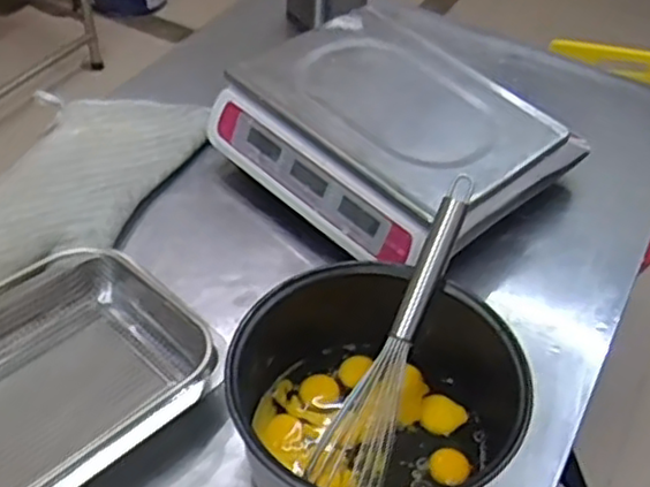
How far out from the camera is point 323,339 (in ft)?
2.37

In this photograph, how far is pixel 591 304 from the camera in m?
0.86

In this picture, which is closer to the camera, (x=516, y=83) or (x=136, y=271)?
(x=136, y=271)

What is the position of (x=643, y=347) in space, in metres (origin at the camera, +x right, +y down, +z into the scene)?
(0.791, 0.257, 1.864)

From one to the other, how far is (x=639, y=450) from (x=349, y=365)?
5.122 feet

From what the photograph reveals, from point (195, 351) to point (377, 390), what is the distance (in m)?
0.18

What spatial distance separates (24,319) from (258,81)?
35.5 centimetres

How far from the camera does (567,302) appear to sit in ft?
2.80

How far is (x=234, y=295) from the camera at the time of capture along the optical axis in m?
0.82

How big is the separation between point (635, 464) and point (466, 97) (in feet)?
4.88

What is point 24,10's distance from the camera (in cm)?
264.1

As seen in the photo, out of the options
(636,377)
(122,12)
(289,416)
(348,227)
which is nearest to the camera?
(289,416)

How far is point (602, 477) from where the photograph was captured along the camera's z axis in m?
2.01

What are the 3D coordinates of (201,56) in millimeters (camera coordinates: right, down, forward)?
(-195, -295, 1274)

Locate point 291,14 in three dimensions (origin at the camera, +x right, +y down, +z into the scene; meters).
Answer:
(-0.048, -0.337, 1.180)

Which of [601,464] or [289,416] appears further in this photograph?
[601,464]

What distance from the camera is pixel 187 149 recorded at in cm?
95.6

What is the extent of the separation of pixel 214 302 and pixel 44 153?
286 mm

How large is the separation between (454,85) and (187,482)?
53.9cm

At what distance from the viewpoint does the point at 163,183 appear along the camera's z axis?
36.51 inches

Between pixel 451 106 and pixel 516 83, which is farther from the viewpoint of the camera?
pixel 516 83

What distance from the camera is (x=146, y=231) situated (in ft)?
2.88

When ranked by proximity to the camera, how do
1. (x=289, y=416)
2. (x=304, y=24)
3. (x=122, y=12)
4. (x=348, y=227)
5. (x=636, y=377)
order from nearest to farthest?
(x=289, y=416) < (x=348, y=227) < (x=304, y=24) < (x=636, y=377) < (x=122, y=12)
